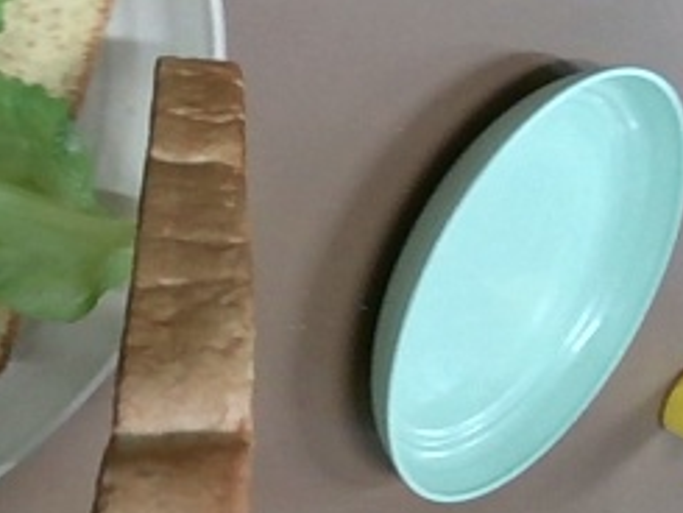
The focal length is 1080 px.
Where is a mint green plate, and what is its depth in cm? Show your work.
Location: (539, 246)
Edge pixels: (418, 492), (630, 68)
Span in pixels = √((630 - 418)² + (492 - 68)²) = 474 px
Physical span ≈ 19.4 cm
Depth = focal length × physical span / span in pixels = 1080 × 19.4 / 474 = 44.2 cm
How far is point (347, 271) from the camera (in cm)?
39.7
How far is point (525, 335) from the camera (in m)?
0.503
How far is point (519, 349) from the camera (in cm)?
50.5
